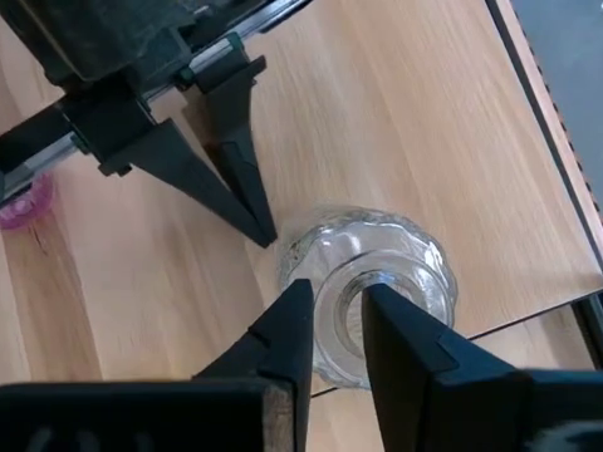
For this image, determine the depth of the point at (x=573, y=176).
approximately 28.2 centimeters
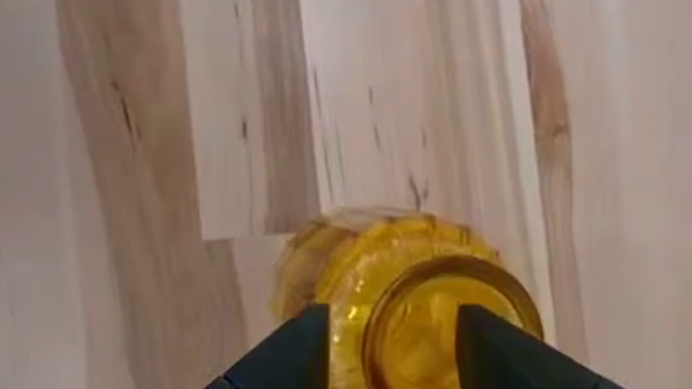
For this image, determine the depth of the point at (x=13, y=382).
approximately 19.5 centimeters
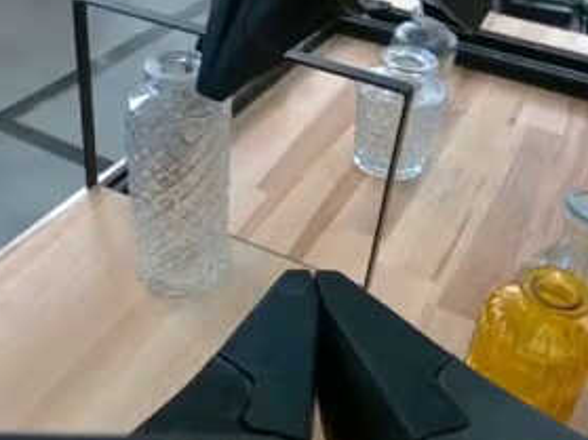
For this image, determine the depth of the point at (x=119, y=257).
approximately 40.8 centimeters
